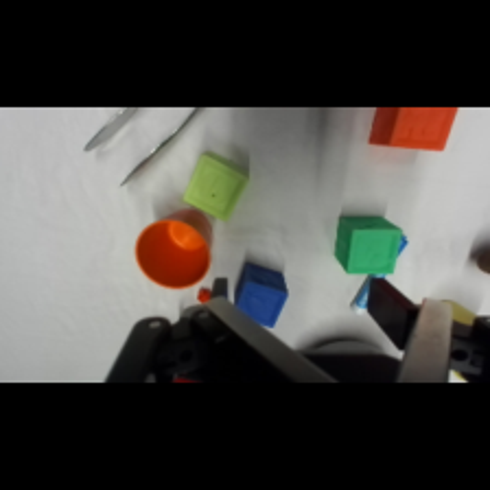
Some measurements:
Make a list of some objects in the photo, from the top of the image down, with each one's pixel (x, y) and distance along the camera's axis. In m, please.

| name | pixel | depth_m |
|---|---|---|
| small red object | [414, 127] | 0.253 |
| green cube | [217, 184] | 0.279 |
| green cube | [364, 243] | 0.297 |
| orange cup | [173, 252] | 0.334 |
| blue cube | [261, 292] | 0.325 |
| small red object | [204, 296] | 0.369 |
| blue tube | [359, 305] | 0.365 |

